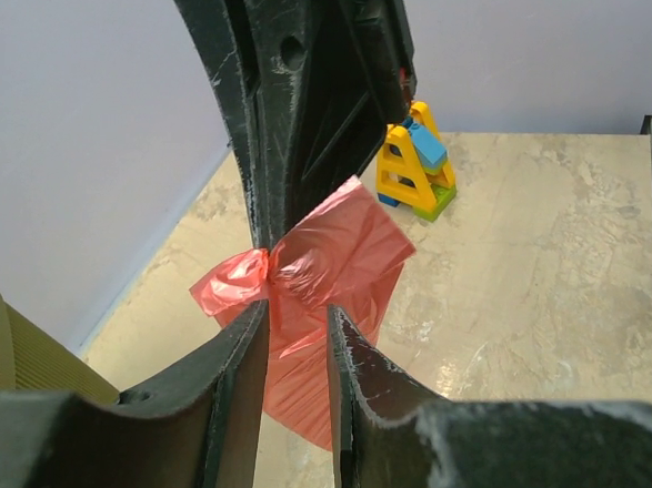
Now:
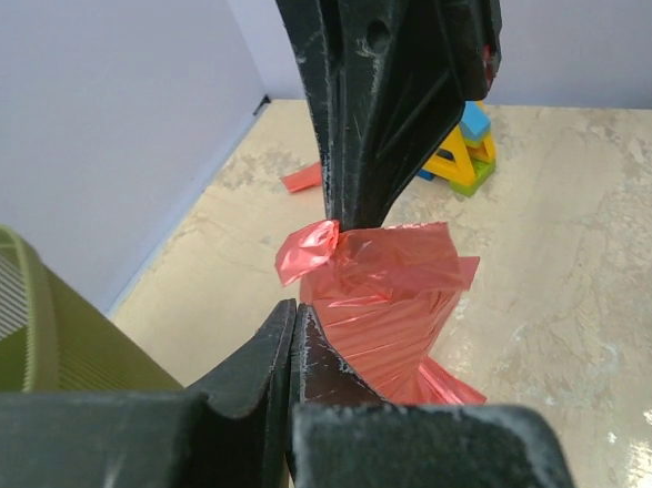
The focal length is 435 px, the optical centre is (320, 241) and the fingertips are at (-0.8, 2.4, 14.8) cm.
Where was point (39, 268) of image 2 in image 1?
[0, 309]
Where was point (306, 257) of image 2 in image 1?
[232, 289]
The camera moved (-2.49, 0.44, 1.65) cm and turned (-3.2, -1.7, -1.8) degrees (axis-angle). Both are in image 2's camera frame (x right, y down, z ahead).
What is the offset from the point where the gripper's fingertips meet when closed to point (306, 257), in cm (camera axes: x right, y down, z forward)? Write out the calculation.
Same point in image 1: (232, 289)
Lens distortion: small
Without the rotation = (232, 289) rotated by (3.2, 1.7, 1.8) degrees = (245, 262)
Disparity in x = 245 − 306 = -61 px
Pixels from centre = 245 − 320 = -75 px
Depth = (focal length × move right − pixels from centre × move ahead) ÷ disparity = (435 × (-2.49) − (-75) × 1.65) ÷ (-61) = (-1083.15 − (-123.75)) ÷ (-61) = -959.4 ÷ (-61) = 15.7 cm
Right of the camera = (x − centre x) × depth ÷ focal length = (306 − 320) × 15.7 ÷ 435 = -0.5 cm
Down from the camera = (y − centre y) × depth ÷ focal length = (257 − 241) × 15.7 ÷ 435 = 0.6 cm
From the fingertips = (right, down, depth) − fingertips = (-0.5, 0.6, 15.7) − (-0.8, 2.4, 14.8) = (0.3, -1.8, 0.9) cm
Would closing now pinch that exact spot? no
